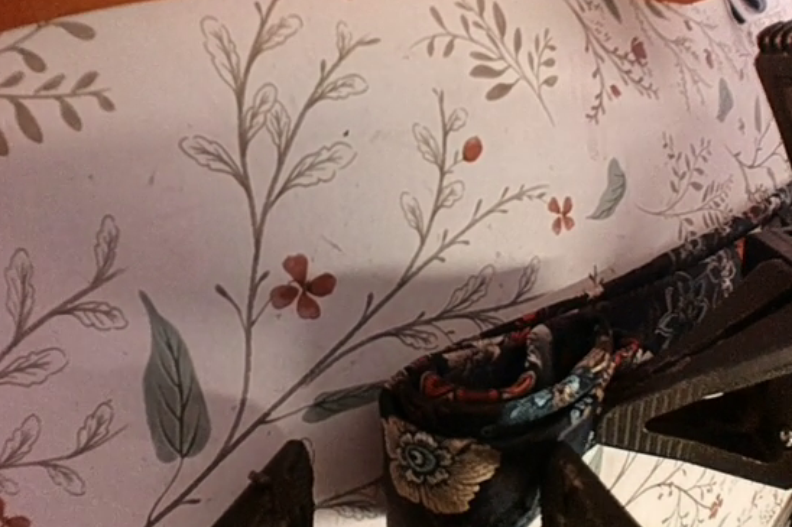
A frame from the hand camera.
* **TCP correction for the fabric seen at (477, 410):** 0.9 centimetres right / 1.9 centimetres up
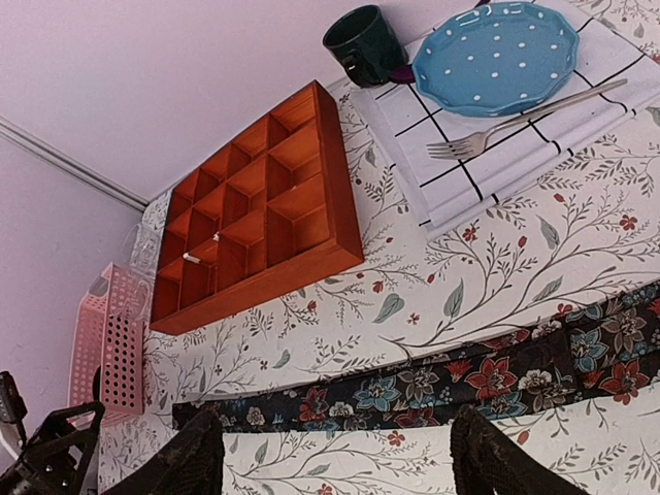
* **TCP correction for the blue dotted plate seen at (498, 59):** 18.6 centimetres right / 13.7 centimetres up
